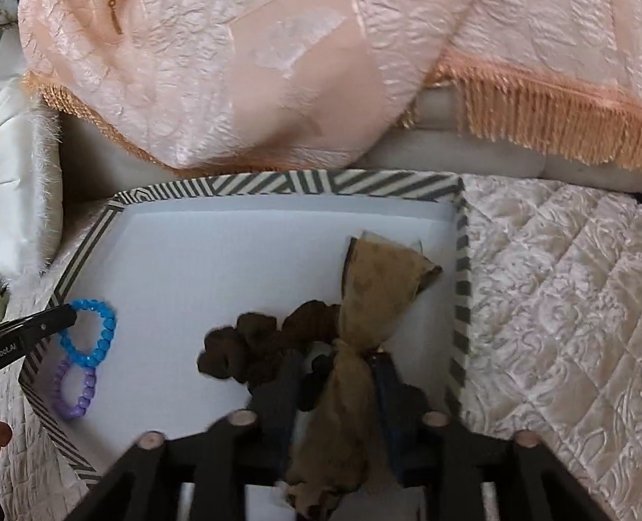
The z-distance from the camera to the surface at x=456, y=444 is 6.1 cm.
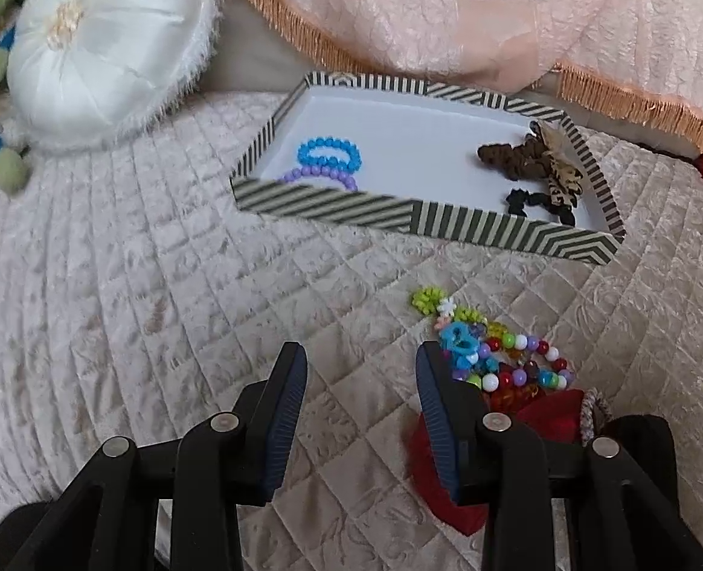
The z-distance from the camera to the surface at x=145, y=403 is 19.9 cm.
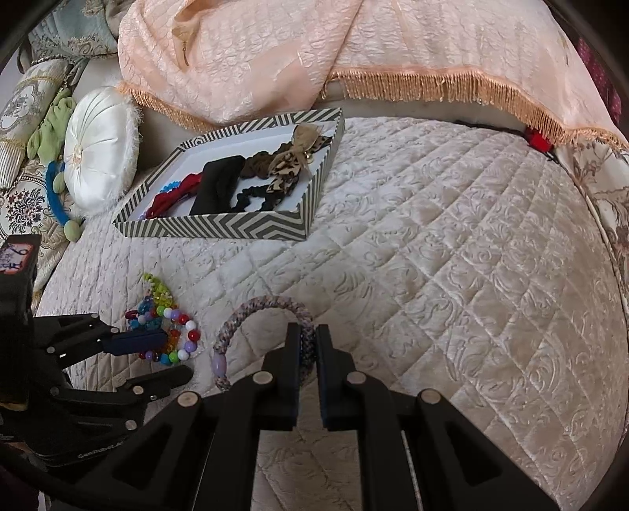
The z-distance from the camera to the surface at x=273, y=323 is 17.0 cm.
